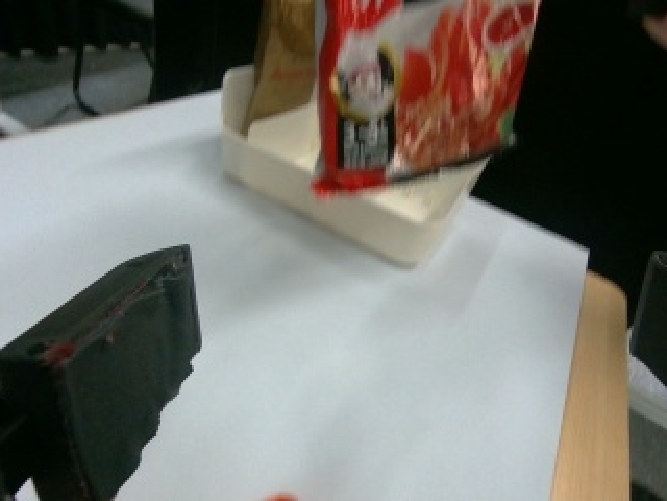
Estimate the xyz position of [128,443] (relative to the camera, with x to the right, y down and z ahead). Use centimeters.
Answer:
(-3.0, 2.8, 6.9)

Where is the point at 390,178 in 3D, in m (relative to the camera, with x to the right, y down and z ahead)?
(0.033, -0.041, 0.255)

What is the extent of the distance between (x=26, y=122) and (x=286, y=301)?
70.18 inches

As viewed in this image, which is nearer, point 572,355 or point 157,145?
point 572,355

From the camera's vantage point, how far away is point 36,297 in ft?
0.944

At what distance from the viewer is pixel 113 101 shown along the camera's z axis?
196.6 centimetres

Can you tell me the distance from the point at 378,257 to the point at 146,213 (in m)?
0.191

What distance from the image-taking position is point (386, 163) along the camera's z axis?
0.825 ft

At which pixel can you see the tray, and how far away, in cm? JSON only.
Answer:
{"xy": [369, 213], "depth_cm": 37.0}

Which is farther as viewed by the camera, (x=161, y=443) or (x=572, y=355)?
(x=572, y=355)

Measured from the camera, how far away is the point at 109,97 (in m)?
1.979

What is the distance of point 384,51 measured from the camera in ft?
0.750

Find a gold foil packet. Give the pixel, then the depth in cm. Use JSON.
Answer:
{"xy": [284, 53], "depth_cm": 39.7}

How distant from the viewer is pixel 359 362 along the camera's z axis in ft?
0.976

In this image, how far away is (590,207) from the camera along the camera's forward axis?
1.838 ft

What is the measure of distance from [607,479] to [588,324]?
0.167 m

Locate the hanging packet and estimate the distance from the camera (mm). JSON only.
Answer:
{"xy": [422, 88], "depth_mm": 242}

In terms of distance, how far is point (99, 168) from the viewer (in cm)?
41.1

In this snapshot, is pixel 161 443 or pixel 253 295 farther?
pixel 253 295

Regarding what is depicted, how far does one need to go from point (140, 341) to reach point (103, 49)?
2.711 meters
